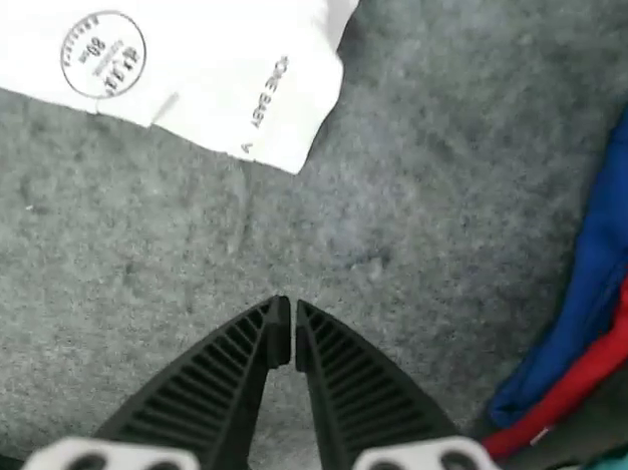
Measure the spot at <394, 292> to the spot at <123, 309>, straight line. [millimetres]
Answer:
124
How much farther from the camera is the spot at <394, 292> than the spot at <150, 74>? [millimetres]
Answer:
34
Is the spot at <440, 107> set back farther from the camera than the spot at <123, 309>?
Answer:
no
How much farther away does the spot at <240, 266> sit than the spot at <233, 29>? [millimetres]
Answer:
39
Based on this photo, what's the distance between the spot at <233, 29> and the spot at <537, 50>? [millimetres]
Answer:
108
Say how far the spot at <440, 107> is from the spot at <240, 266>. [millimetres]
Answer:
105
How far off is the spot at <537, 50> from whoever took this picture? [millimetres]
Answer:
160
